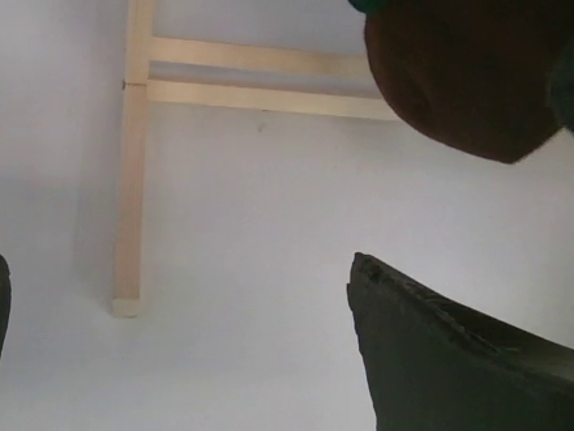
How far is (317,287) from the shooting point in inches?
11.43

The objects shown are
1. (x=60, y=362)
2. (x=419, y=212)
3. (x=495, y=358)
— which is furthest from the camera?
(x=419, y=212)

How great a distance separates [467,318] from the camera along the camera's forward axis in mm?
108

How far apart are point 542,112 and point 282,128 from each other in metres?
0.20

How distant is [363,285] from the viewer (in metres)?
0.14

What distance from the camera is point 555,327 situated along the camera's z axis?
12.54 inches

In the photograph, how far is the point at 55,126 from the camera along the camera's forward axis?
0.29 m

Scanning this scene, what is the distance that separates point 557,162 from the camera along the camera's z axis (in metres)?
0.39

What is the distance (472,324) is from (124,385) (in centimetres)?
17.7

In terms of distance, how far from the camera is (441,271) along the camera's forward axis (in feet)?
1.04

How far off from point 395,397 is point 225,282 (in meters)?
0.16

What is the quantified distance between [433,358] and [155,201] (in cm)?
20.9

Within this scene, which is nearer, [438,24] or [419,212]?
[438,24]

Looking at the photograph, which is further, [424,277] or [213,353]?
[424,277]

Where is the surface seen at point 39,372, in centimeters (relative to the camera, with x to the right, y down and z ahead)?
(-10.7, 6.9, 22.9)

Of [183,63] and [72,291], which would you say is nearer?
[72,291]

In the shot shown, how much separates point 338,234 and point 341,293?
0.03 metres

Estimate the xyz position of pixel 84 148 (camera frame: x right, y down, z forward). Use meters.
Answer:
(-0.111, -0.037, 0.292)

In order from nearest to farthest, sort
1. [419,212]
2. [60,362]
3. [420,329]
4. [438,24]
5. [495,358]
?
[495,358], [420,329], [438,24], [60,362], [419,212]

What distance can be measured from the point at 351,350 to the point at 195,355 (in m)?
0.08

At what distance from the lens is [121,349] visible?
0.804ft

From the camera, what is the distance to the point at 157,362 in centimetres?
24.7

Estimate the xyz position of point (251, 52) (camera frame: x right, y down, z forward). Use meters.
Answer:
(-0.020, -0.087, 0.299)
